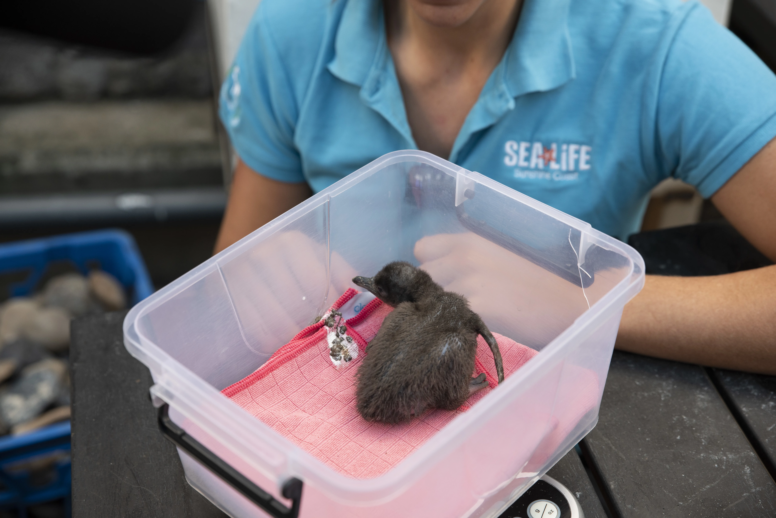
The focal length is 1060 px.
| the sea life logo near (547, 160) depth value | 100.0cm |
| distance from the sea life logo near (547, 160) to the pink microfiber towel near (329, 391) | 32.6cm |
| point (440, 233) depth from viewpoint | 91.9cm |
